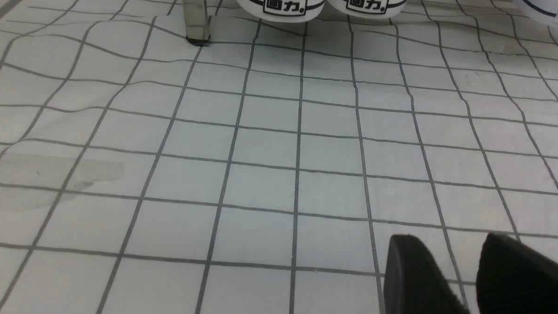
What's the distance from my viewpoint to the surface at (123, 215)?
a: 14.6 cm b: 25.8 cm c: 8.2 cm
b
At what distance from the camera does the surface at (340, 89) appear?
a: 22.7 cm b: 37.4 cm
b
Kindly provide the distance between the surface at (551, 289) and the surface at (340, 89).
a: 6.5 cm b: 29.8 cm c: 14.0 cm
b
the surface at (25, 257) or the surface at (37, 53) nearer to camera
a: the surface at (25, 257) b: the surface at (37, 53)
a
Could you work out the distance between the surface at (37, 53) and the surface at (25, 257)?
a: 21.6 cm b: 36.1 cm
a
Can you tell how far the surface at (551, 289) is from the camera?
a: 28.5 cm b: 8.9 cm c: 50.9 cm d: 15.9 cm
b
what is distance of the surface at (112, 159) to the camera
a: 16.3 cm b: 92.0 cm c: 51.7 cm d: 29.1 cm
d
